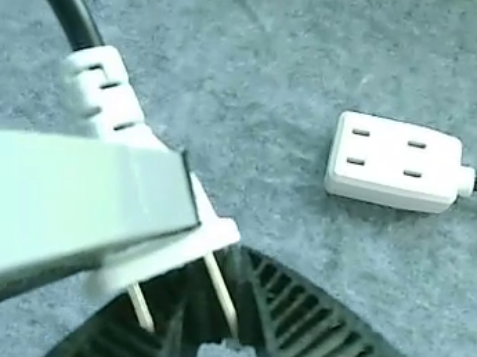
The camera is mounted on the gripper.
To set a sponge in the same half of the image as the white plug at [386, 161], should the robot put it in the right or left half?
right
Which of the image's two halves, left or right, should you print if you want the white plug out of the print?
left
